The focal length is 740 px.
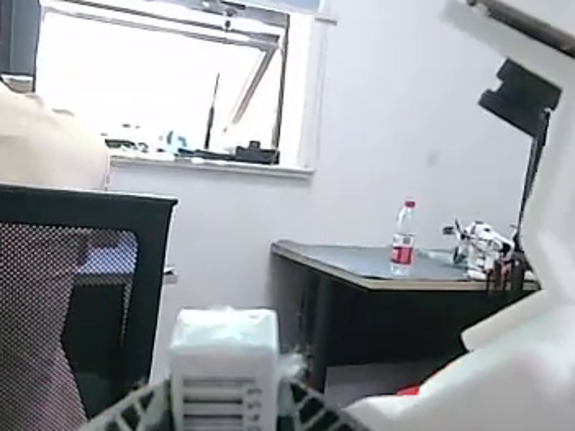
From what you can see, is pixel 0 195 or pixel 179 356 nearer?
pixel 179 356

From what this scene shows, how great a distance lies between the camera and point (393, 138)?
2.844 meters

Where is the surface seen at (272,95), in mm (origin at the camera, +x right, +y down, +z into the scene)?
(-54, -426, 2673)

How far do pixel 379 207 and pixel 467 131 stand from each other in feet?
1.564

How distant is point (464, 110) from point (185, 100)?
1.114 metres

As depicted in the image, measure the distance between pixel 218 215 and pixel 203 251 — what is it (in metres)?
0.134

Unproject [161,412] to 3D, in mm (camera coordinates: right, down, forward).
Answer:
(-20, 31, 116)

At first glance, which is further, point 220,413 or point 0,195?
point 0,195

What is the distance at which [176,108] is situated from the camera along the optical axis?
2514 mm

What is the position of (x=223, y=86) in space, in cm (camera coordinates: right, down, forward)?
(-22.1, -44.7, 257.8)

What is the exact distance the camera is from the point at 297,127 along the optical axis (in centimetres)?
269.5

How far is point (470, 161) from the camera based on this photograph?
301.0cm

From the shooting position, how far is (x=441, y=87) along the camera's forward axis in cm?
291.1

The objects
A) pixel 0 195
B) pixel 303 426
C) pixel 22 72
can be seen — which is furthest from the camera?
pixel 22 72

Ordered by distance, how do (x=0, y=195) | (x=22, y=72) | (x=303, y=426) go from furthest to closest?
1. (x=22, y=72)
2. (x=0, y=195)
3. (x=303, y=426)

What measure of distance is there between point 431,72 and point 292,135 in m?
0.607

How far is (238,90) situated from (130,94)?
15.30 inches

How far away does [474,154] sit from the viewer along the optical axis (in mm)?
3013

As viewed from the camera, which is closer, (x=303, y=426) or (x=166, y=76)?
(x=303, y=426)

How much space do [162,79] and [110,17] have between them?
0.258 m

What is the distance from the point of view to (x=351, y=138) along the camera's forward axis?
9.070 ft

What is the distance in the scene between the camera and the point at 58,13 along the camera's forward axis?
2310 millimetres

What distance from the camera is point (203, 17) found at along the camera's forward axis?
8.253ft
